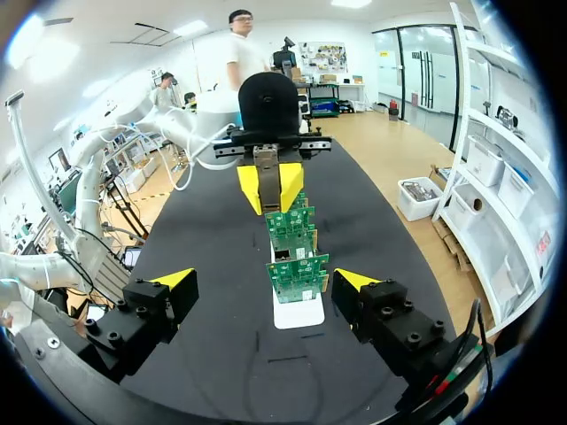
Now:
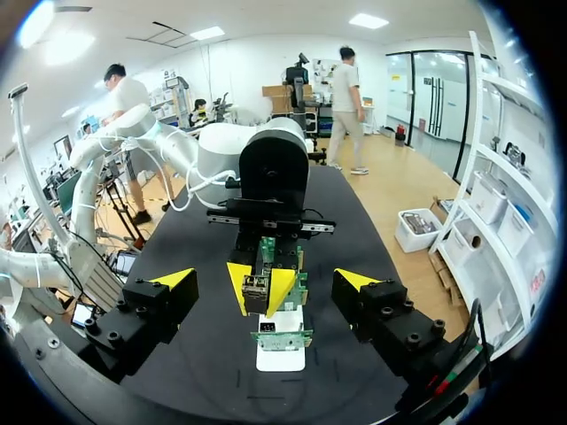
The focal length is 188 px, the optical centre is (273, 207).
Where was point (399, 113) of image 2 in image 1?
[390, 89]
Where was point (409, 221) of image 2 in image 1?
[410, 190]
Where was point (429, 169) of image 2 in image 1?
[425, 141]
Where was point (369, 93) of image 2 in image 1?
[359, 71]
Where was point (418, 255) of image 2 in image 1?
[422, 223]
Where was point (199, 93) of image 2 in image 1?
[188, 87]
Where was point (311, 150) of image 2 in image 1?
[306, 131]
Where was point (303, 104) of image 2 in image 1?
[293, 86]
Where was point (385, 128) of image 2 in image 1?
[378, 105]
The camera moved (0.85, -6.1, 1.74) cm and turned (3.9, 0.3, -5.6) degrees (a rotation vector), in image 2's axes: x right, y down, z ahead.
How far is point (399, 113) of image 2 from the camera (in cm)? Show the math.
Same point in image 1: (390, 89)
Lens distortion: too large to triangulate
Estimated depth ≈ 341.9 cm
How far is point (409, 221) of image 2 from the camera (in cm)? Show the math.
Same point in image 1: (410, 190)
Lens distortion: too large to triangulate
Estimated depth ≈ 122.4 cm
